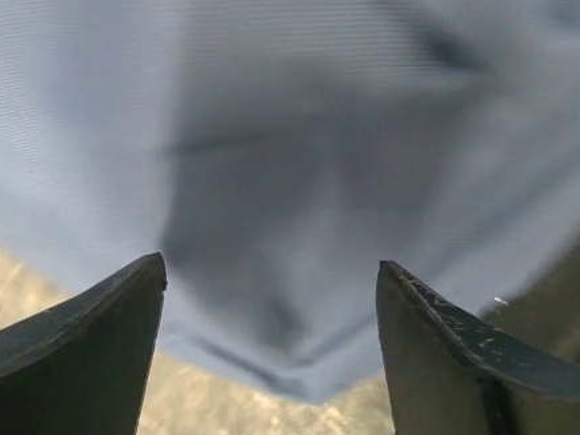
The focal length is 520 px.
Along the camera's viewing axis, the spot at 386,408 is 0.34 meters out.
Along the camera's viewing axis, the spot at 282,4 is 0.14 meters out.
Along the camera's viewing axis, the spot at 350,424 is 0.35 meters out.
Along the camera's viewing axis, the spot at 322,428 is 0.35 meters out.
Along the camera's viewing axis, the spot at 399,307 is 0.12 meters out.
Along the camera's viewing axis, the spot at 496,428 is 0.06 meters out.
